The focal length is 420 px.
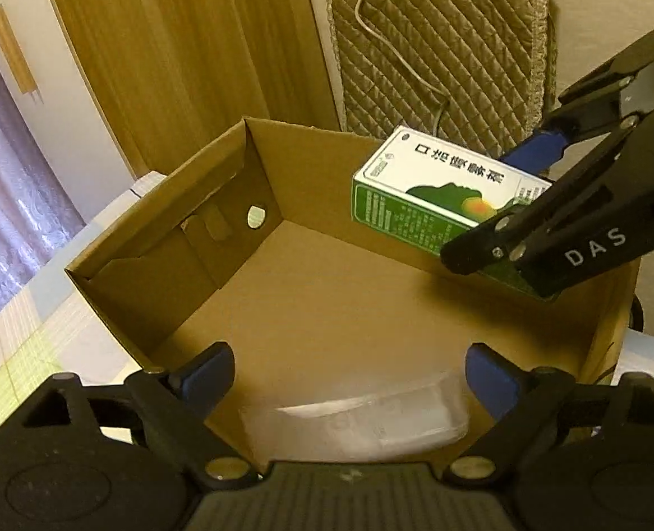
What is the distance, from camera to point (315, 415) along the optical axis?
277 mm

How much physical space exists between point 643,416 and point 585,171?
3.30 inches

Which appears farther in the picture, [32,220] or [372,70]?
[32,220]

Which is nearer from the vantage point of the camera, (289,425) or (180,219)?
(289,425)

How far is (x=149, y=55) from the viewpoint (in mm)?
535

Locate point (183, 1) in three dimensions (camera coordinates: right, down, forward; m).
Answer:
(-0.234, -0.410, 0.538)

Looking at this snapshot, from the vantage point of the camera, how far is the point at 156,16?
51.5cm

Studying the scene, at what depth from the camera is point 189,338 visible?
0.360m

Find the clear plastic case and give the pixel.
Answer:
[354, 425]

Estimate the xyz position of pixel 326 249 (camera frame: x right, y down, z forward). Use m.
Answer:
(0.000, -0.016, 0.401)

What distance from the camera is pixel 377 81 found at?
716 mm

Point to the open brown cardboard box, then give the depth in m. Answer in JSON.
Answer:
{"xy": [337, 282], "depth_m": 0.372}

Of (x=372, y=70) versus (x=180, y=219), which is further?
(x=372, y=70)

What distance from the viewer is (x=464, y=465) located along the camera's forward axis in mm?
61

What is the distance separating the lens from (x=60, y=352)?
0.386 metres

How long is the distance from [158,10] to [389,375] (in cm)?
59.3

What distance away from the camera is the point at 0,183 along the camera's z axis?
995 millimetres

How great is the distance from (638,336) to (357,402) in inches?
8.74

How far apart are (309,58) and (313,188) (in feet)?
1.867
